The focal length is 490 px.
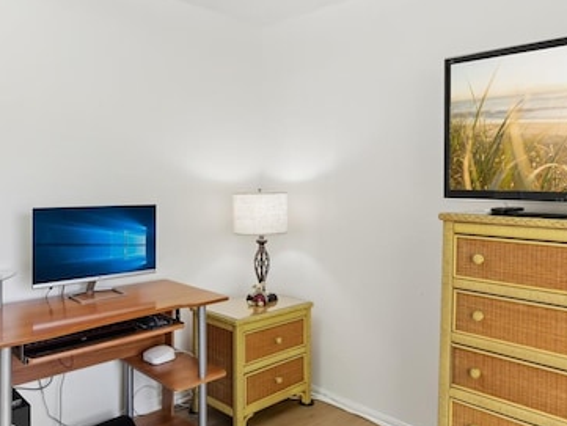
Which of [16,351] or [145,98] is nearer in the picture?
[16,351]

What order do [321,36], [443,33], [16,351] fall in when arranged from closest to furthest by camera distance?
1. [16,351]
2. [443,33]
3. [321,36]

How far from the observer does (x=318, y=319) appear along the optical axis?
10.7 feet

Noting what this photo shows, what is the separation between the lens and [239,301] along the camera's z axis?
3154mm

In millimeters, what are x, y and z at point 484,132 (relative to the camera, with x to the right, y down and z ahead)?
(938, -376, 2270)

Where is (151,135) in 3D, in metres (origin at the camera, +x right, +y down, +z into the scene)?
(-0.80, -0.47, 2.96)

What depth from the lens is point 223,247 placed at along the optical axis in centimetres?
335

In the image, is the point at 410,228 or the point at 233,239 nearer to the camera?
the point at 410,228

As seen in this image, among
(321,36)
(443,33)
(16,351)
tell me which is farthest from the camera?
(321,36)

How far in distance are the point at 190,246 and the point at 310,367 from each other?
1.08 m

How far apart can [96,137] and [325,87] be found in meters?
1.43

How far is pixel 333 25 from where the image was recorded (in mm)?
3073

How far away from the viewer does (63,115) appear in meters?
2.59

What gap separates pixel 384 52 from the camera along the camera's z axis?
2.82 metres

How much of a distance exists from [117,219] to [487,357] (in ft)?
6.15

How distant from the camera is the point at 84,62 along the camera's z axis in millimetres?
2655

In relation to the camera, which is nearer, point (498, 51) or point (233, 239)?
point (498, 51)

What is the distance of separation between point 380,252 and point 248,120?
135cm

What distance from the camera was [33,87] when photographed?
2.49 metres

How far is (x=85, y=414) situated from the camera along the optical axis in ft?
8.92

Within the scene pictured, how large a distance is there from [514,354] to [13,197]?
7.73 ft

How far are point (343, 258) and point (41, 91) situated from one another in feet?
6.37

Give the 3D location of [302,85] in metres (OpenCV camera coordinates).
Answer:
(0.13, -0.86, 3.29)
